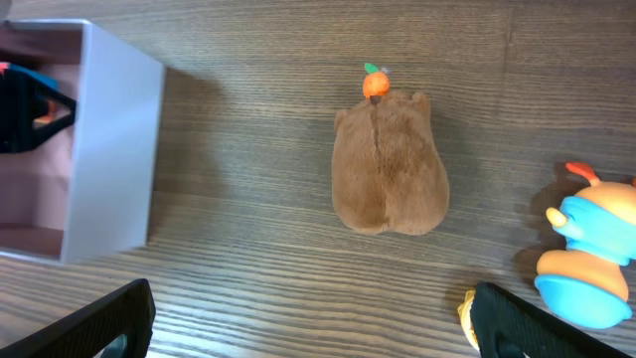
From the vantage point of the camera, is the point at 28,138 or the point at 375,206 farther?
the point at 28,138

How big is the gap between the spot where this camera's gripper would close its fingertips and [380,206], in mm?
123

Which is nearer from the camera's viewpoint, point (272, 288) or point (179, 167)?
point (272, 288)

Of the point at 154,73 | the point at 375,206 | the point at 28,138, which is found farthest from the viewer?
the point at 154,73

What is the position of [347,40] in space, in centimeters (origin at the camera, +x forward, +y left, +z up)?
(30.2, -3.0, 12.9)

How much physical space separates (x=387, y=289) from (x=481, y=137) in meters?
0.156

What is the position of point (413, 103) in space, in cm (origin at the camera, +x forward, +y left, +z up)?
(23.4, -7.2, 5.4)

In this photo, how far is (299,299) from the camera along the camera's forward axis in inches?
11.84

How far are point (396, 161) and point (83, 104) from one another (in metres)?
0.241

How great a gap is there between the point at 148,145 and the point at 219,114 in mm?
79

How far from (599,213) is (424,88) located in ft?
0.520

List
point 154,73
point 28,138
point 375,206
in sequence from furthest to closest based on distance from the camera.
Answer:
point 154,73 > point 28,138 > point 375,206

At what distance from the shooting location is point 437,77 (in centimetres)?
28.5

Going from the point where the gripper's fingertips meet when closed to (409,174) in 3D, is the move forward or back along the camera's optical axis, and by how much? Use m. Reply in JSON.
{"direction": "forward", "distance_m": 0.109}

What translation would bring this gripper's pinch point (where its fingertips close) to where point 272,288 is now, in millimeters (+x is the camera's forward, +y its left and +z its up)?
(211, 40, -71)

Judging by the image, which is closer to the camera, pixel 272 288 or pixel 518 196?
pixel 518 196

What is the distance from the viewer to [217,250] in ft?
1.046

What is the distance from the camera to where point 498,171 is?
272 mm

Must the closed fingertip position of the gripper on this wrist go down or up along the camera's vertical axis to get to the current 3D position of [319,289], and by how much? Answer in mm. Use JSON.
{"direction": "down", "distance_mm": 69}

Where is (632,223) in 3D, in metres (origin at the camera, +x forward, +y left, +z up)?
(0.210, -0.209, -0.030)

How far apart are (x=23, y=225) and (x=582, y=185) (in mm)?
560

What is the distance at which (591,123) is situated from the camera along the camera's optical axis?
0.260 m

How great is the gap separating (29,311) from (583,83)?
0.596 m

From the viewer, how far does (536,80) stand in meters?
0.269

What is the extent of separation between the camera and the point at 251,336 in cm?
30.8

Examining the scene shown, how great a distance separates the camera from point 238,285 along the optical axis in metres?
0.313

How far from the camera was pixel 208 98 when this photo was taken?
0.328m
